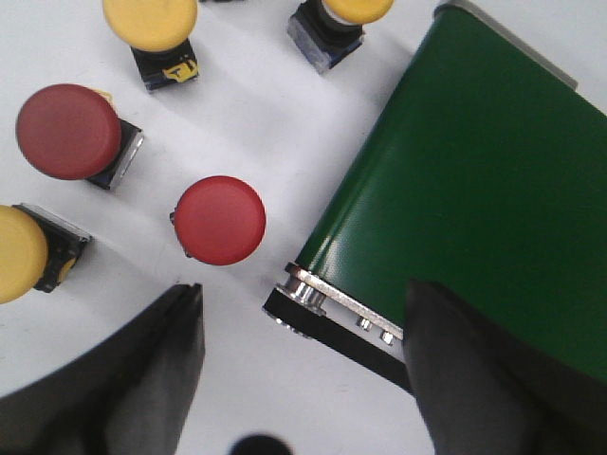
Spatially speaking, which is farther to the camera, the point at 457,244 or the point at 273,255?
the point at 273,255

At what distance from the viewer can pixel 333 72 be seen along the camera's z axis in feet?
0.945

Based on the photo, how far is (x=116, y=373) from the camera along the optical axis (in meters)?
0.074

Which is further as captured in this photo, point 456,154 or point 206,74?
point 206,74

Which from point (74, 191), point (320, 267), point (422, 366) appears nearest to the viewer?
point (422, 366)

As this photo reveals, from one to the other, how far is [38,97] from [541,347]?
0.254 m

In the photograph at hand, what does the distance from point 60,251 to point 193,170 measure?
0.271 ft

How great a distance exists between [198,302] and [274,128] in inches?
7.08

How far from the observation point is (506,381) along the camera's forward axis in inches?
2.91

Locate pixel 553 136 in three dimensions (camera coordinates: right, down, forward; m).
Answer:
(0.126, -0.035, 0.238)

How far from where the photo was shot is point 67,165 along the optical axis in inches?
7.26

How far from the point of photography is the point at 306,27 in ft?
0.846

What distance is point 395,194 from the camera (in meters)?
0.220

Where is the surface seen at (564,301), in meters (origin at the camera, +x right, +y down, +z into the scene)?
(0.132, 0.048, 0.237)

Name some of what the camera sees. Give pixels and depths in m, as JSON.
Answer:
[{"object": "bright red button", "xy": [220, 218], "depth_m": 0.196}, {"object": "darker red button", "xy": [68, 130], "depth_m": 0.185}, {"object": "white table", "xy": [274, 104], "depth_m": 0.280}]

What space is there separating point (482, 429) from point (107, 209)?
228 mm

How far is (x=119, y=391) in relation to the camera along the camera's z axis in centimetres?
7.0

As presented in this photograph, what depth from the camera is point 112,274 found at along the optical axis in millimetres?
257
